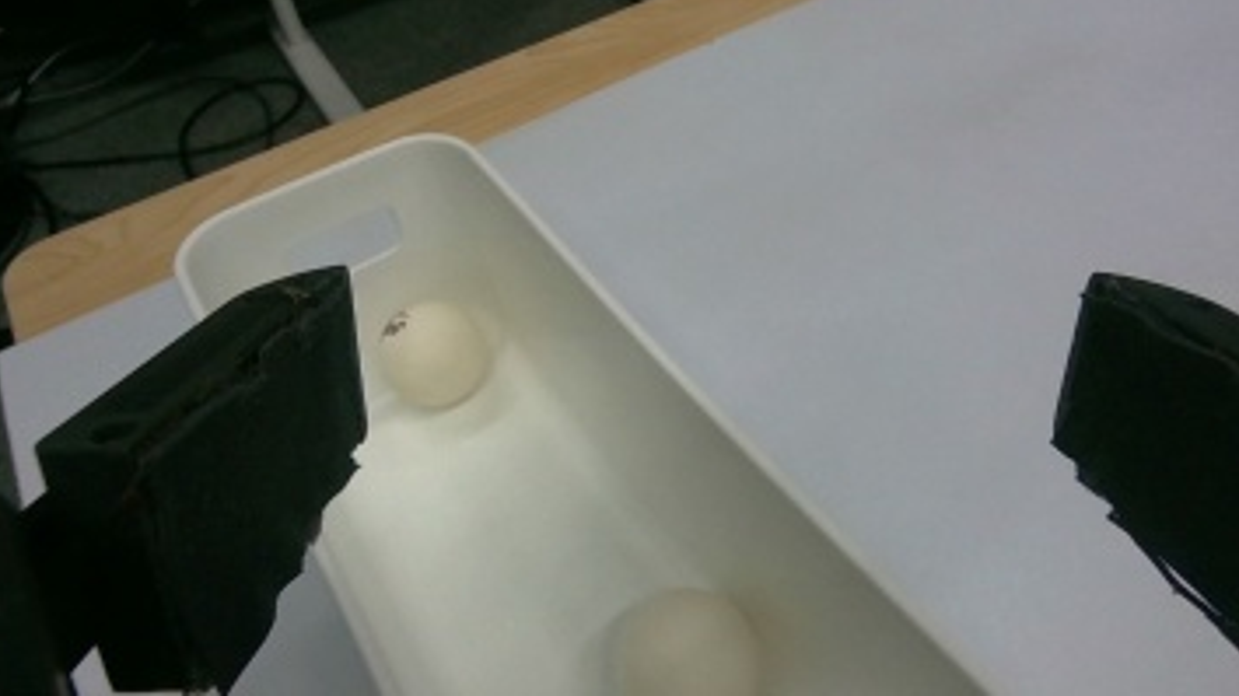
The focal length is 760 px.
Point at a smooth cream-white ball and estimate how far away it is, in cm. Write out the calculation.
Location: (432, 344)
Opposite edges: (410, 306), (457, 400)
Span in the image = sqrt((457 - 410)^2 + (400 - 306)^2) = 105 px
Physical span ≈ 4.0 cm
Depth = focal length * physical span / span in the image = 760 * 4.0 / 105 = 29.0 cm
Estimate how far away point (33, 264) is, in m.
0.39
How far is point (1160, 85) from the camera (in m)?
0.43
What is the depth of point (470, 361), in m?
0.29
